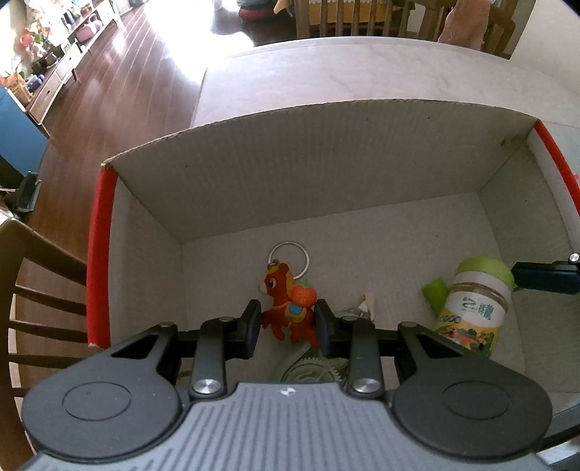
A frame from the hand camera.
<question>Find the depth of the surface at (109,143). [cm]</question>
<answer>122.8</answer>
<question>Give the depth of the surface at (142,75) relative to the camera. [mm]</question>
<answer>1456</answer>
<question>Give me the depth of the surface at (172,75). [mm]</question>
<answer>1417</answer>
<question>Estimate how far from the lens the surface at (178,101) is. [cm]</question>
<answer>131.9</answer>
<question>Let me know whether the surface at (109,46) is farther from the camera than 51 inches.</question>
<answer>Yes</answer>
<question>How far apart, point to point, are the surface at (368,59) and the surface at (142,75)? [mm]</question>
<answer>1924</answer>
